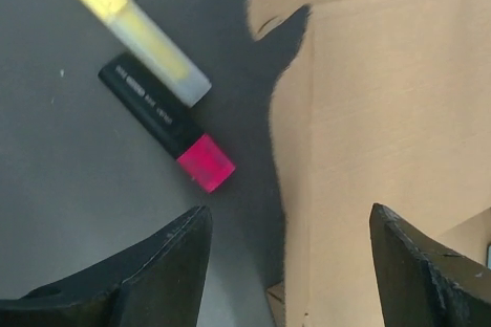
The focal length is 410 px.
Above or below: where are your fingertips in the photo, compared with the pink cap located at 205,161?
Below.
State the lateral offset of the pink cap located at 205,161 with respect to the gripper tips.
Left 6 cm.
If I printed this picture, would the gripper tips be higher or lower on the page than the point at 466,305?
Higher.
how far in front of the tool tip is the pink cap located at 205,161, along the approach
10 cm.
